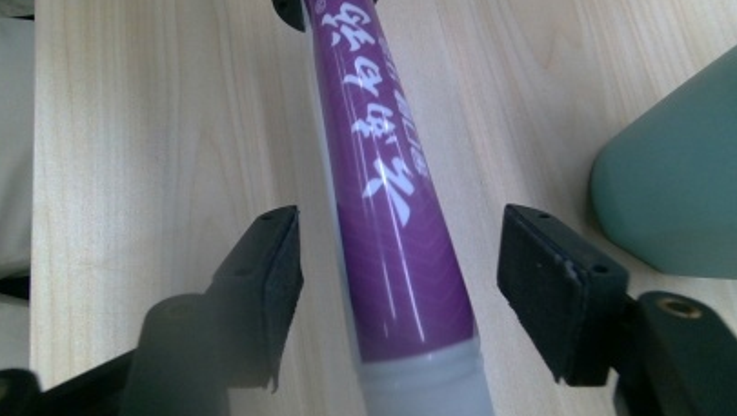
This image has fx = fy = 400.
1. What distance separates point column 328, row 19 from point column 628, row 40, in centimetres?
Approx. 18.8 cm
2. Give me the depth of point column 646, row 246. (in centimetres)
Approx. 15.9 cm
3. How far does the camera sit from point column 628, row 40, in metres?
Approx. 0.203 m
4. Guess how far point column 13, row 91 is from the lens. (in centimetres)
Approx. 24.9 cm
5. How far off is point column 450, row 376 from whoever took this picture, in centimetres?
Approx. 8.3 cm
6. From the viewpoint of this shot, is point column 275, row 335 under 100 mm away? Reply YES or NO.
YES
